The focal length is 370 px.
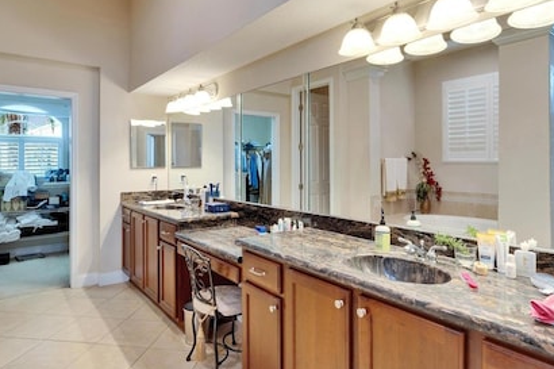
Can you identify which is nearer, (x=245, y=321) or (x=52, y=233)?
(x=245, y=321)

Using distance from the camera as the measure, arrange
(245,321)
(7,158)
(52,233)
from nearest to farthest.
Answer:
(245,321) < (52,233) < (7,158)

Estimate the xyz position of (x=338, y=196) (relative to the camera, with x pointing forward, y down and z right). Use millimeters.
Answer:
(2467, 76, 413)

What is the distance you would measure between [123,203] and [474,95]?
378 cm

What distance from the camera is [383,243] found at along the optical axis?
6.47ft

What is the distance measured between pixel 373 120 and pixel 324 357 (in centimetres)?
134

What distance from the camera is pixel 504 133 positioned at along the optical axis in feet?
5.40

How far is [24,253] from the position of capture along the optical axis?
5.58 m

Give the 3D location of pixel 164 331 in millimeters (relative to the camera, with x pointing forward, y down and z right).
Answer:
(3092, 1211, -935)

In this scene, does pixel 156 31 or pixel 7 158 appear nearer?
pixel 156 31

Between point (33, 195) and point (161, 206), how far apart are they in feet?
12.3

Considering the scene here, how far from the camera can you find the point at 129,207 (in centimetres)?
409

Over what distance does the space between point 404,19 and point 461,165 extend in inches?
31.3

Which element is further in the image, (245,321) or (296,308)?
(245,321)

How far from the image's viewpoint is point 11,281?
4375 mm

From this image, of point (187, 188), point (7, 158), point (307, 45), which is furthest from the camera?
point (7, 158)

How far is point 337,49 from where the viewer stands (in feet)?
7.67

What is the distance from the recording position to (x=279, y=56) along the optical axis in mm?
2878

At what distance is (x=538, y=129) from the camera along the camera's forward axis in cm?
152

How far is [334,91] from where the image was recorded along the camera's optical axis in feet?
8.02

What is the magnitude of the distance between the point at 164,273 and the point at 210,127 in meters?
1.61

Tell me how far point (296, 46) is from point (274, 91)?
437 mm

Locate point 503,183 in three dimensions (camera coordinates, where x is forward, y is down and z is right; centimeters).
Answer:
(167, -1, 103)
